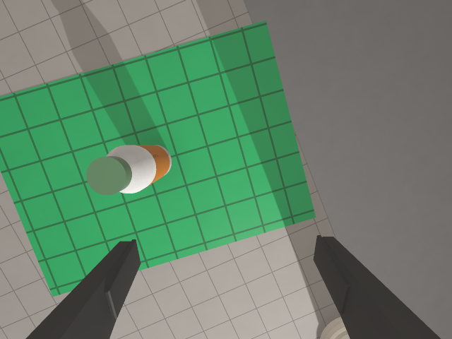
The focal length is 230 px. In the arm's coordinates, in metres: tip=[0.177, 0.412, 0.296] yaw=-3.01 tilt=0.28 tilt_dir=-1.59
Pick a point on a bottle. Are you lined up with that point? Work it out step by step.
Bottle: pixel (128, 169)
Going straight down, the gripper lands at: (218, 172)
Offset right in the image ≈ -0.074 m
Offset up in the image ≈ 0.022 m
Image right, in the arm's axes = (cos(yaw), sin(yaw)) = (cos(-3.01), sin(-3.01)) = (-0.991, -0.131)
Image up, in the arm's axes = (-sin(yaw), cos(yaw)) = (0.131, -0.991)
Move = offset right × image right + offset up × image up = -0.074 × (-0.991, -0.131) + 0.022 × (0.131, -0.991) = (0.076, -0.012) m
Target = tip + move = (0.177, 0.412) + (0.076, -0.012) = (0.253, 0.400) m
Distance to move = √(0.076² + (-0.012)²) = 0.077 m
Lined up (within 0.02 m)? 0.077 ≥ 0.02, so no
